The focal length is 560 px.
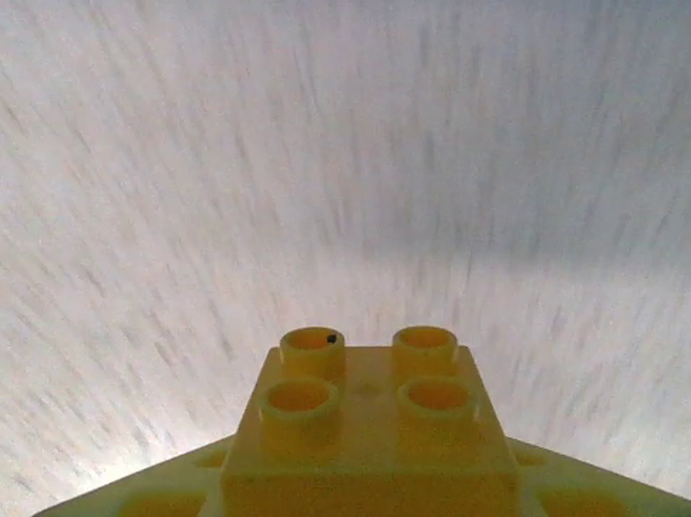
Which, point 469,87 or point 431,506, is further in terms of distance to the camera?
point 469,87

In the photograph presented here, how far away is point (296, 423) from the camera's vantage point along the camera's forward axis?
0.222 ft

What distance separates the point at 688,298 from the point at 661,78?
63 millimetres

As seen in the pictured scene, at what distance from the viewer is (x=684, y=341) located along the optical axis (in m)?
0.158

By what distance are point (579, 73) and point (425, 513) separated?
0.447 feet

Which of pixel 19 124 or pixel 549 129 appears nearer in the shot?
pixel 549 129

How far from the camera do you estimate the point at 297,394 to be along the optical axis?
2.97 inches

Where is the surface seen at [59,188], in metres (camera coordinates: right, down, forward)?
(-0.091, -0.022, 0.178)

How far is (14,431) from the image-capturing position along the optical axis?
0.615 feet

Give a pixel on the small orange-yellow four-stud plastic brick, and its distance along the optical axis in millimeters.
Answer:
[368,433], 71 millimeters

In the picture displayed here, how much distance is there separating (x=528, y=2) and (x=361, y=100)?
0.055m

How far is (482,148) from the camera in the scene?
16.1 centimetres

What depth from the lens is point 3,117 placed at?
17.9cm

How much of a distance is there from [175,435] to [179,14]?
131 mm

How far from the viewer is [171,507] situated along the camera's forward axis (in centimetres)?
7.0

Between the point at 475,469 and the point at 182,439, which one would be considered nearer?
the point at 475,469

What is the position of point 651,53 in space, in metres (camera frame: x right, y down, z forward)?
(0.086, -0.058, 0.153)

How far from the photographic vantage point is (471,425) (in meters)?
0.069
